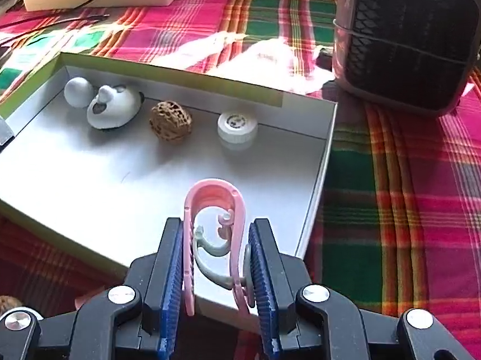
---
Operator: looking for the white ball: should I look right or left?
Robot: Left
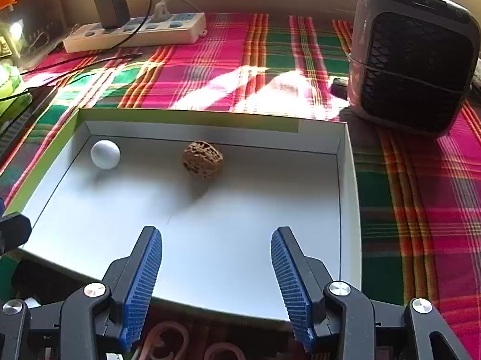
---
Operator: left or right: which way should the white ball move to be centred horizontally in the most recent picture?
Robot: Right
